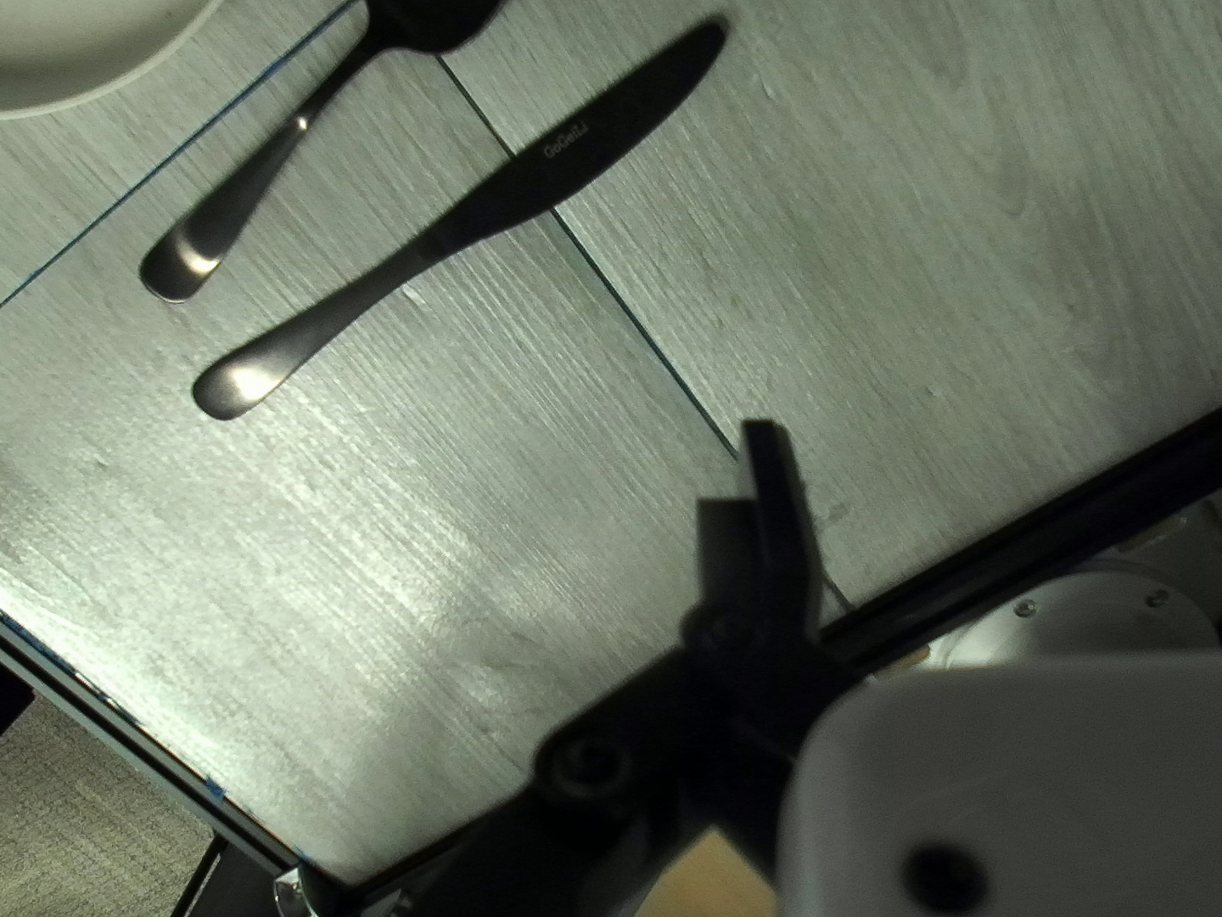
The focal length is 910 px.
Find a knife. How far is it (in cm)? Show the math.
Pixel: (551, 170)
Edge pixels: (204, 411), (719, 51)
Size in pixels = sqrt((719 - 204)**2 + (411 - 51)**2) = 628 px
Actual size ~ 23.9 cm
Distance from the camera = focal length * actual size / size in pixels = 910 * 23.9 / 628 = 34.6 cm
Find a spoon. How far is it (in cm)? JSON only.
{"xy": [205, 230], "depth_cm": 32.9}
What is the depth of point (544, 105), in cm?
31.3
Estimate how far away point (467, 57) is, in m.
0.306
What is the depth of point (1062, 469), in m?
0.378
